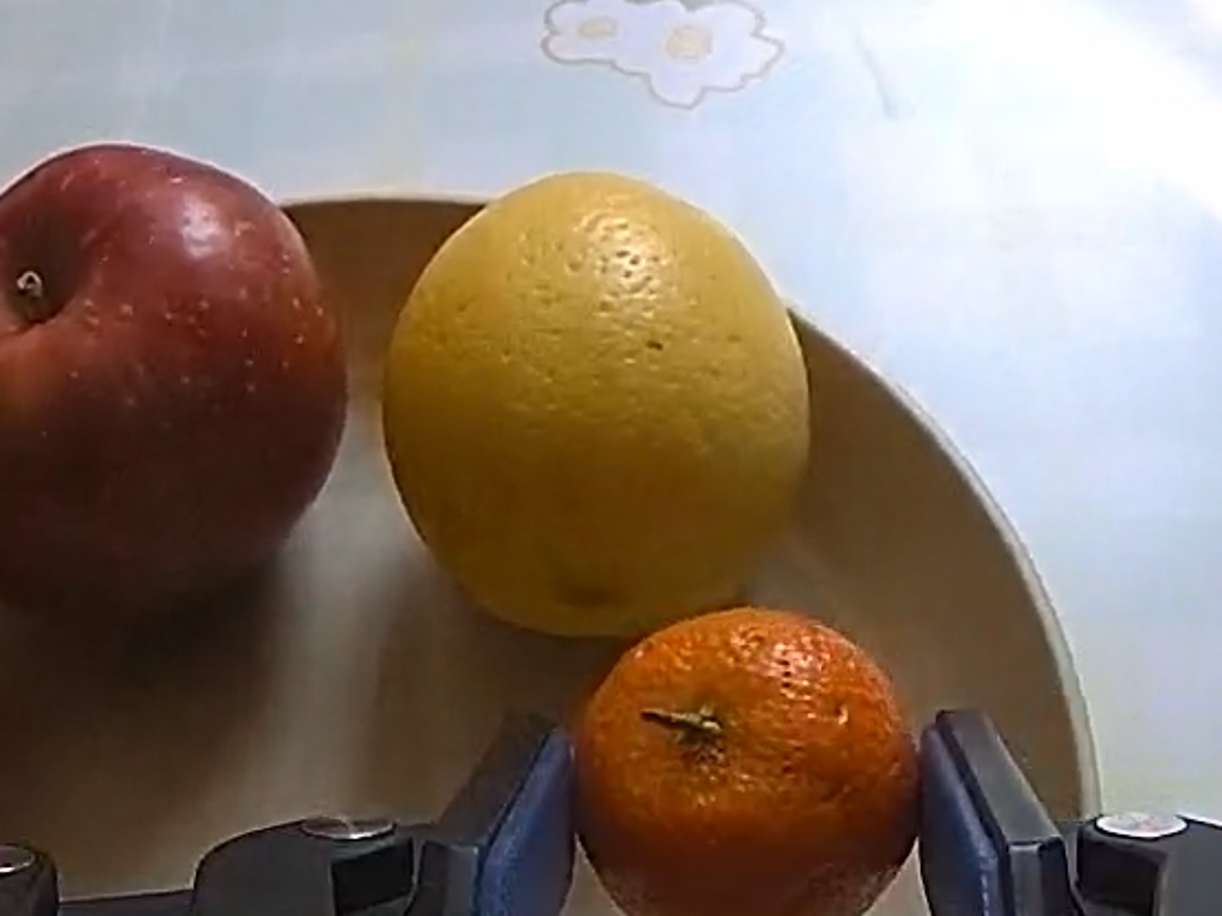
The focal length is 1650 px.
required jaw opening for the large yellow dimpled citrus at [595, 384] - 0.054 metres
camera-to-large yellow dimpled citrus at [595, 384] distance - 0.195 metres
the dark red apple at [106, 384] range from camera - 0.187 metres
distance the large yellow dimpled citrus at [595, 384] to the dark red apple at [106, 384] - 0.059 metres
